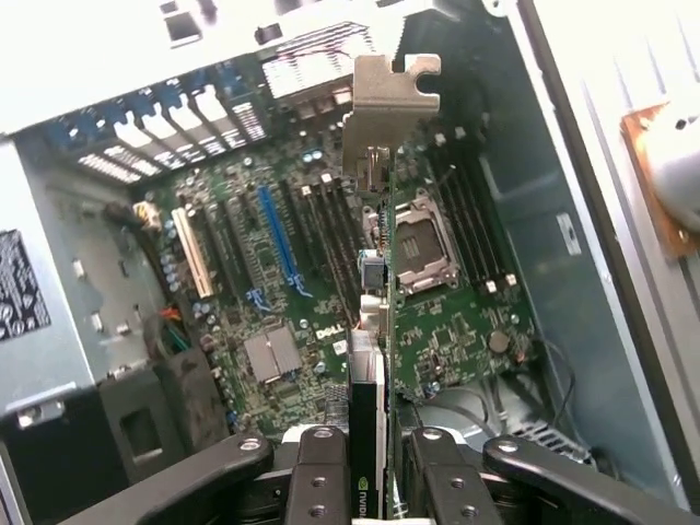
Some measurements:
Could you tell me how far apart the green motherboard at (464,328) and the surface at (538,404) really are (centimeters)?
Straight line: 11.3 centimeters.
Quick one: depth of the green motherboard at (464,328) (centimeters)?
Maybe 41.8 centimeters.
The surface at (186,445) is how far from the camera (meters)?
Somewhere near 0.304 meters.
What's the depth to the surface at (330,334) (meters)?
That's 0.414 meters.
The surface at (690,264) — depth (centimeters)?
Depth: 45.0 centimeters.
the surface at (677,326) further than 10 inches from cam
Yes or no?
yes
